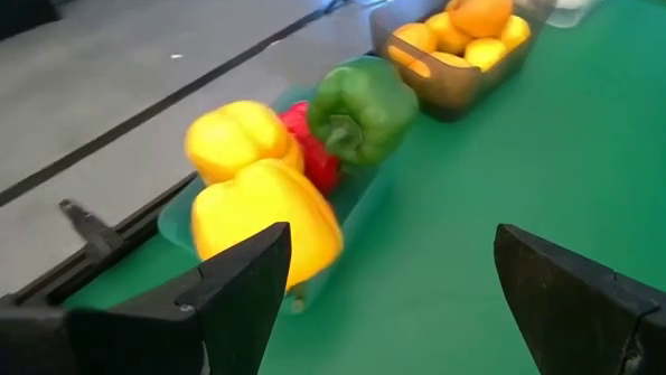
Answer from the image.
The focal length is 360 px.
- EE-frame delta to the green pepper (metres): 0.009 to the left / 0.017 up / 0.150 forward
- the teal bin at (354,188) left/right of gripper: left
- the teal bin ahead of fingertips along the approach axis (metres): 0.226
